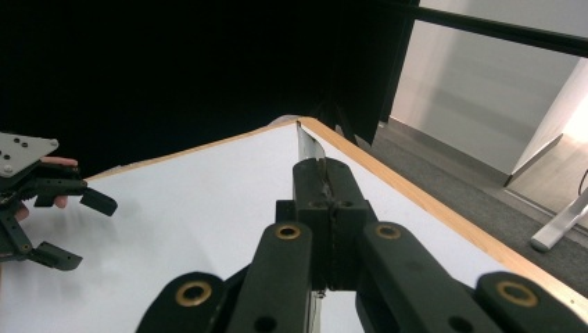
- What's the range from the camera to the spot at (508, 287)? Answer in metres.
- About 0.057 m from the camera.
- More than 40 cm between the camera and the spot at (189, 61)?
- Yes.
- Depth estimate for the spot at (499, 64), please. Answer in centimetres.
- The camera is 135.0 cm from the spot at (499, 64).
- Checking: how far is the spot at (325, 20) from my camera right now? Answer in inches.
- Depth: 51.7 in.
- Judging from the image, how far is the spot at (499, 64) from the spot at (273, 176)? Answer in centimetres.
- I get 137.3 cm.
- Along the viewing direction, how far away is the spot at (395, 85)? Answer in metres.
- The camera is 1.813 m from the spot at (395, 85).
